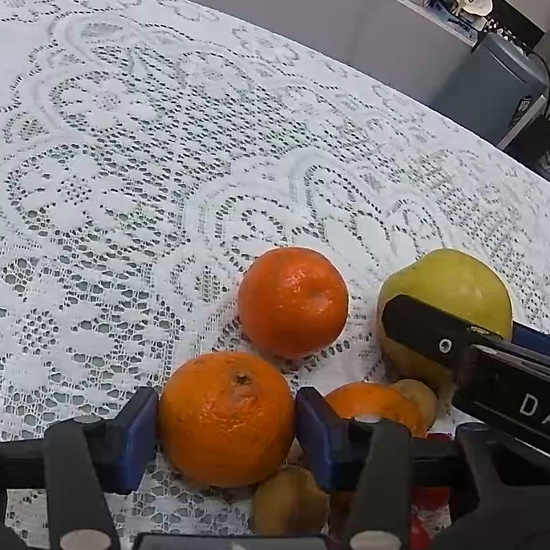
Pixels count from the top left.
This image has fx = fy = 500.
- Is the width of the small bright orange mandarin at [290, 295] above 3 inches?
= No.
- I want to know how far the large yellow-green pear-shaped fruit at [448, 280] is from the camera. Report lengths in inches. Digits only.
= 7.5
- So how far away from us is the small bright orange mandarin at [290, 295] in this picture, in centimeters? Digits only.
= 18.1
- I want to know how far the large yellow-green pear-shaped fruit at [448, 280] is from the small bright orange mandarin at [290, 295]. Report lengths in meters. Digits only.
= 0.069
